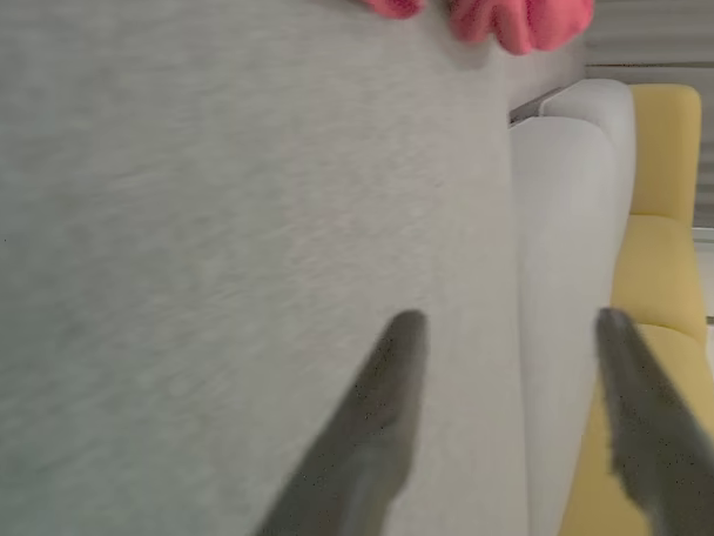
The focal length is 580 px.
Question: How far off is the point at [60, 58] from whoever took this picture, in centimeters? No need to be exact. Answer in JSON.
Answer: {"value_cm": 11}

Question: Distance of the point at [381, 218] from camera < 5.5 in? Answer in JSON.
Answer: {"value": false}

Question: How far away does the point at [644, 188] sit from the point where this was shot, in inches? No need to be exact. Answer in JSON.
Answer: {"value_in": 103}

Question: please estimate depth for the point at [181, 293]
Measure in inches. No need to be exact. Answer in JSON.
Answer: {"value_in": 5}

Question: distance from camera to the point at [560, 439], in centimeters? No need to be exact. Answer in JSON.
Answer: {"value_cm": 76}

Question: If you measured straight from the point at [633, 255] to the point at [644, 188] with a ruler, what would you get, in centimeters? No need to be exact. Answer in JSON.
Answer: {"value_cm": 68}

